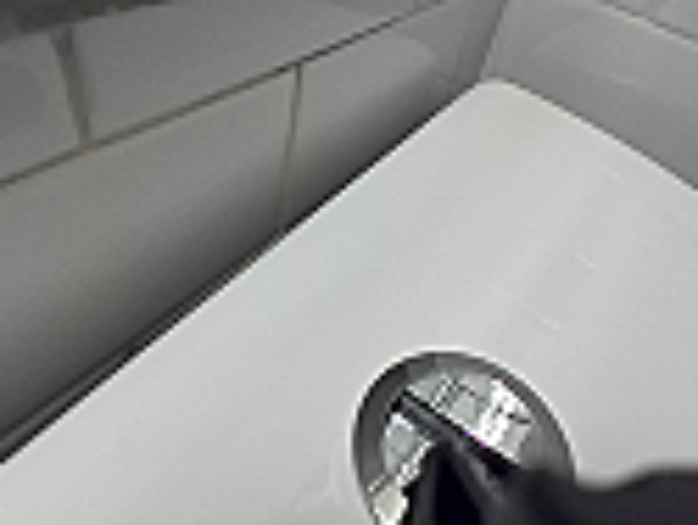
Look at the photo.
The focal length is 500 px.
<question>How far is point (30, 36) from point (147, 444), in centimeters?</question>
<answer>About 13.5 cm apart.</answer>
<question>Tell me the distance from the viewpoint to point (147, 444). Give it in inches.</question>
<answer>The depth is 7.2 in.</answer>
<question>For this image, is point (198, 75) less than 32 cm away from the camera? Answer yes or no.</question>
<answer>Yes</answer>
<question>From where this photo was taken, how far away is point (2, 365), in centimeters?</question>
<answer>Estimated at 18.8 cm.</answer>
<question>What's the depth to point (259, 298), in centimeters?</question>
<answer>It's about 23.6 cm away.</answer>
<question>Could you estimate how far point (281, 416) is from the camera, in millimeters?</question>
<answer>It's 205 mm away.</answer>
